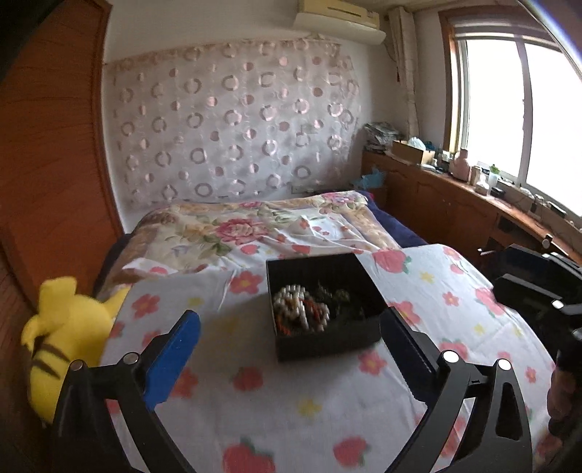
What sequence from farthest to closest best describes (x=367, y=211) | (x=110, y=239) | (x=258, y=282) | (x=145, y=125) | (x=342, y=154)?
(x=342, y=154)
(x=145, y=125)
(x=367, y=211)
(x=110, y=239)
(x=258, y=282)

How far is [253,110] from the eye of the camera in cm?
161.8

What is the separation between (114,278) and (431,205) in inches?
73.62

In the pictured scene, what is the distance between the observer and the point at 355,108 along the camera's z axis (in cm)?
178.6

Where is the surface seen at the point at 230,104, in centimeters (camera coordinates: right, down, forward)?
(-50.2, -119.2, 153.4)

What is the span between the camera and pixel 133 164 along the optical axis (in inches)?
59.86

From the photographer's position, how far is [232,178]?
1.884 m

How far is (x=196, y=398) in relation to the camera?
0.599ft

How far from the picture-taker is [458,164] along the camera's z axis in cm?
122.2

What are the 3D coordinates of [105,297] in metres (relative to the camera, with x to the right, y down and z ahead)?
(-0.607, 0.164, 0.535)

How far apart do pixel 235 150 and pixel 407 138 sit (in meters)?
1.591

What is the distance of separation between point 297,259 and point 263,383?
0.165 meters

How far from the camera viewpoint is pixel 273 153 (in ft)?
6.139

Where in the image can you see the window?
[516, 116]

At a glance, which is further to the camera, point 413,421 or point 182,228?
point 182,228

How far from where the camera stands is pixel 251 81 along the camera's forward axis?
4.821 feet

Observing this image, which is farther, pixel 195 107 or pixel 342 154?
pixel 342 154

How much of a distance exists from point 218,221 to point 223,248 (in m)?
0.274
